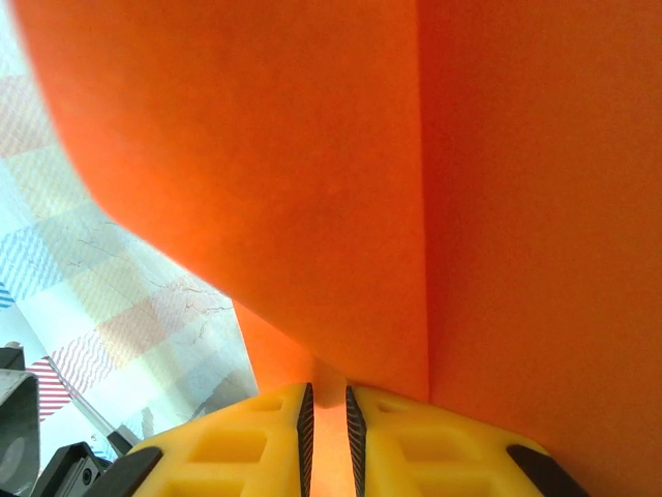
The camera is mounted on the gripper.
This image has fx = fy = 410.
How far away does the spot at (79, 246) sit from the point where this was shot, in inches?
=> Approximately 7.2 inches.
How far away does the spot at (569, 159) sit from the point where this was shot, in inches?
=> Approximately 1.8 inches.
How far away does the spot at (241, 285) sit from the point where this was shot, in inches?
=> Approximately 3.5 inches.
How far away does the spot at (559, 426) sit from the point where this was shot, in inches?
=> Approximately 2.4 inches.
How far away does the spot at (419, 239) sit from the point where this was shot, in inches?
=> Approximately 2.5 inches.
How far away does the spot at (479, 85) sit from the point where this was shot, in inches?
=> Approximately 1.9 inches.
